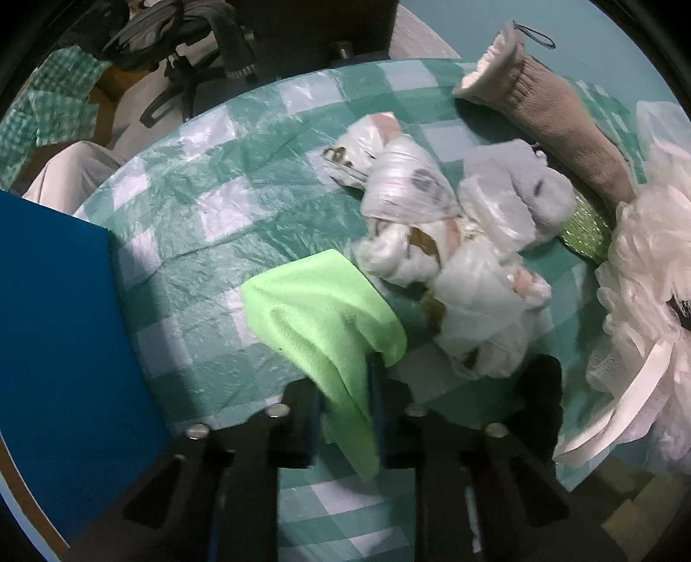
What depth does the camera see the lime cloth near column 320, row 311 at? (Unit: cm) 9.7 cm
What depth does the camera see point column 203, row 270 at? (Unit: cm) 12.0 cm
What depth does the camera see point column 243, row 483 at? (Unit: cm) 4.5 cm
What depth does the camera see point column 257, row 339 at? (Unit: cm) 11.9 cm
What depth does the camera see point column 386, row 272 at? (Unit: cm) 10.5 cm
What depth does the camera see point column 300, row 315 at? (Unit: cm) 9.4 cm
